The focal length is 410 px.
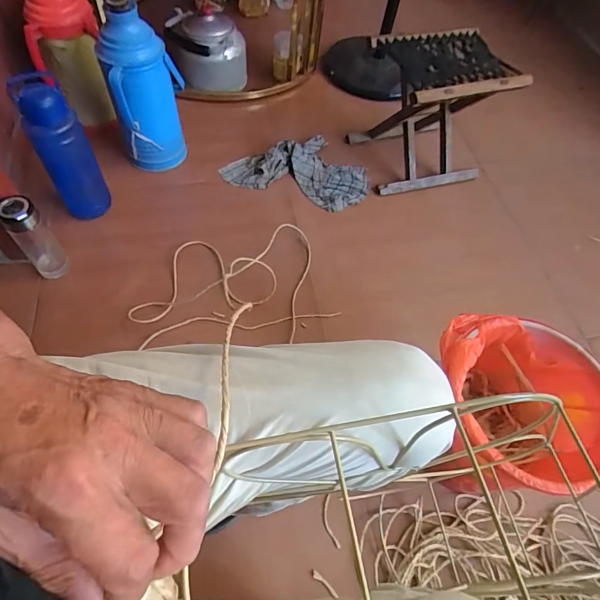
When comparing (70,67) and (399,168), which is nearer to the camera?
(70,67)

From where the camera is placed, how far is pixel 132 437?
0.636 ft

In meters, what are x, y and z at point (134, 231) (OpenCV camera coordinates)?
(-0.408, -0.168, 1.004)

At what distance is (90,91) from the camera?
103.0 centimetres

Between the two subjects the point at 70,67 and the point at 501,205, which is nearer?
the point at 70,67

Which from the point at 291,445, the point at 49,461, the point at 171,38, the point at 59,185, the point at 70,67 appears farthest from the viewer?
the point at 171,38

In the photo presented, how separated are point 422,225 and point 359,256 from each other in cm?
23.4

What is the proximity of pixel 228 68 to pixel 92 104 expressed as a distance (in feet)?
1.371

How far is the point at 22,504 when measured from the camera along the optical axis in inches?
6.63

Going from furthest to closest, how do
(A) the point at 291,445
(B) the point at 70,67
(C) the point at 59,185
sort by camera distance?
1. (B) the point at 70,67
2. (C) the point at 59,185
3. (A) the point at 291,445

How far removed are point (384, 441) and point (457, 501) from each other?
517 mm

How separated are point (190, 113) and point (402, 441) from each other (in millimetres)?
1191

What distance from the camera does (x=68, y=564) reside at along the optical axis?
186 millimetres

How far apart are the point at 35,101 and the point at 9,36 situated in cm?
35.3

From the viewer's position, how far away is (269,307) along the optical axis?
0.898m

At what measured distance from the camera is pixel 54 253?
3.045ft

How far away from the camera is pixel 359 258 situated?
1.013 metres

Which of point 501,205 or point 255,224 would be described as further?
point 501,205

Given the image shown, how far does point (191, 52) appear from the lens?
1.165 m

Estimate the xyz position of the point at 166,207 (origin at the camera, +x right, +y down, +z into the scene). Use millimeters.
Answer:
(-339, -236, 1035)

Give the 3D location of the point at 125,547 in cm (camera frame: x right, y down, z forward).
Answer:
(-7.5, 10.6, 17.5)

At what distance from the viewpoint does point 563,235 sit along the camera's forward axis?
110.0 centimetres

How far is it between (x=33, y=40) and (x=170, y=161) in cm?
37.2
